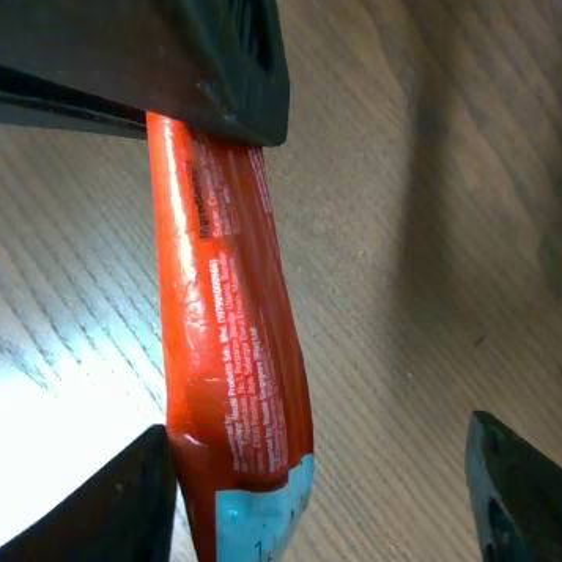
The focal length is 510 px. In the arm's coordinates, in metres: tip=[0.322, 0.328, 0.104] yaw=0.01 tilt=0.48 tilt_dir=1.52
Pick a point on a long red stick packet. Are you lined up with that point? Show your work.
Long red stick packet: pixel (238, 394)
Going straight down, the gripper lands at: (307, 463)
Gap right in the image ≈ -0.012 m
Gap up in the image ≈ 0.015 m
Image right, in the arm's axes = (cos(yaw), sin(yaw)) = (cos(0.01), sin(0.01)) = (1.000, 0.010)
Image up, in the arm's axes = (-sin(yaw), cos(yaw)) = (-0.010, 1.000)
Move = gap right × image right + gap up × image up = -0.012 × (1.000, 0.010) + 0.015 × (-0.010, 1.000) = (-0.012, 0.015) m
New position = tip + move = (0.322, 0.328) + (-0.012, 0.015) = (0.310, 0.343) m
Distance to move = √((-0.012)² + 0.015²) = 0.019 m
Lined up (within 0.02 m)? 0.019 < 0.02, so yes
